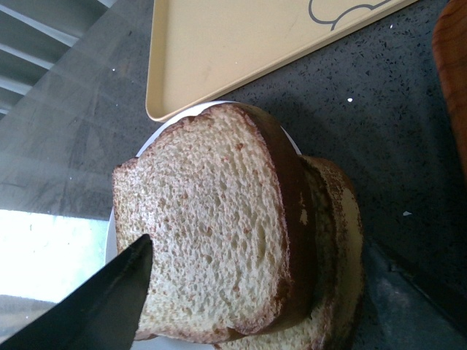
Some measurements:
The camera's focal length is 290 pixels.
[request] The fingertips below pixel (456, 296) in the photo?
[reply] No.
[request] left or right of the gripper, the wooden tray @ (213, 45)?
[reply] Left.
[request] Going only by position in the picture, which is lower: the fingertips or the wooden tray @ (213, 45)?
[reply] The fingertips.
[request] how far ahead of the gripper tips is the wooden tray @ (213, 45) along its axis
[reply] 22.4 cm.
